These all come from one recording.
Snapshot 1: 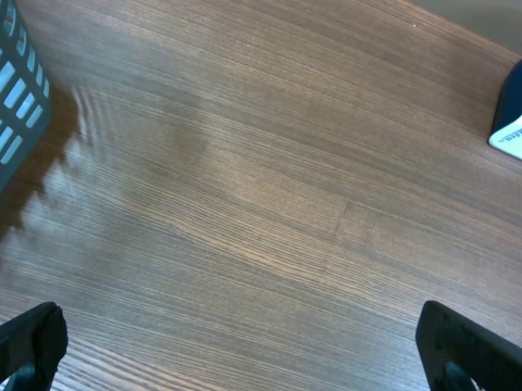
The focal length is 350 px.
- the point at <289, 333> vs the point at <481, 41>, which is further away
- the point at <481, 41>
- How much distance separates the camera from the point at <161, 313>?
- 32.9 cm
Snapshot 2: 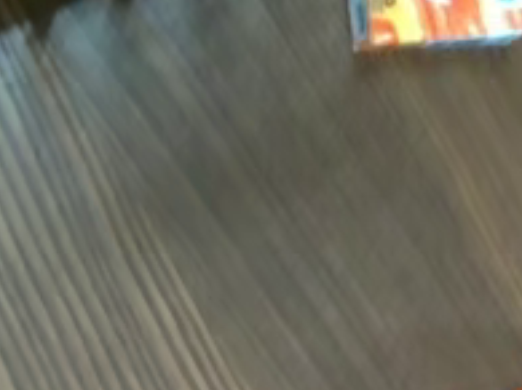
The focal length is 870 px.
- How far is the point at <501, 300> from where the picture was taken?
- 39.0 cm
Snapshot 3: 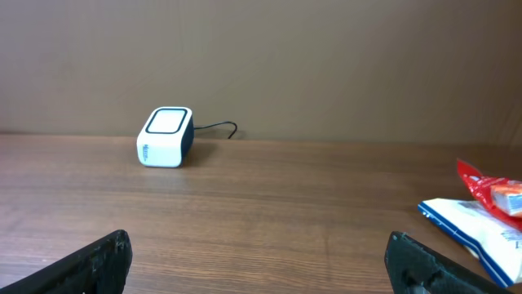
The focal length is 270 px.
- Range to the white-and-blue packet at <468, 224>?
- 32.3 cm
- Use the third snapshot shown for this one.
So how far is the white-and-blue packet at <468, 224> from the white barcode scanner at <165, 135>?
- 48.7 cm
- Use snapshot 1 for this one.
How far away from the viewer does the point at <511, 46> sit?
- 47.7 cm
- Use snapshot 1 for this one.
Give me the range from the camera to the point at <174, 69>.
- 37.5 cm
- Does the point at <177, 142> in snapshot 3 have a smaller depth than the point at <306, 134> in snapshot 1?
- no
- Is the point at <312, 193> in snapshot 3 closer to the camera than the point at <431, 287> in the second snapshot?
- no
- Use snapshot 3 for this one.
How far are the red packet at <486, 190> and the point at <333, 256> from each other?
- 21.2 cm
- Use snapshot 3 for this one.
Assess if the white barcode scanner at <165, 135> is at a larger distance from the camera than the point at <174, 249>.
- yes
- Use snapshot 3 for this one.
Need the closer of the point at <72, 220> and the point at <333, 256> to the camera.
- the point at <333, 256>
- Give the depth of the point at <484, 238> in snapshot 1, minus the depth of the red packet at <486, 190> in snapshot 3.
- 8.7 cm
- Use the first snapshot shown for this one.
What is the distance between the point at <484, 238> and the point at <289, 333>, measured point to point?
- 25.4 cm
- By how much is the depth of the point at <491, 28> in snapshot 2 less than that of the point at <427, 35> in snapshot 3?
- 15.7 cm
